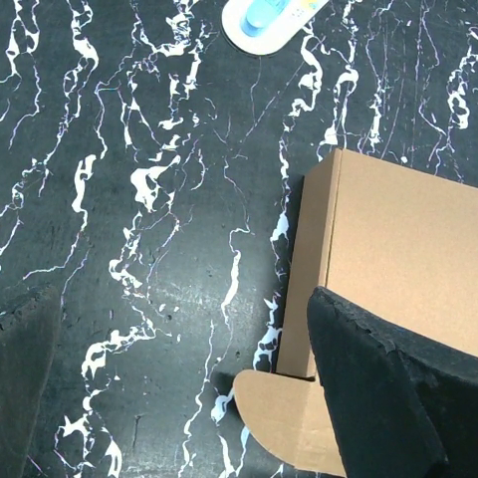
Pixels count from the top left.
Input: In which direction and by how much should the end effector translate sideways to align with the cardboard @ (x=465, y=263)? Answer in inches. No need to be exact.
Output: 9 inches to the right
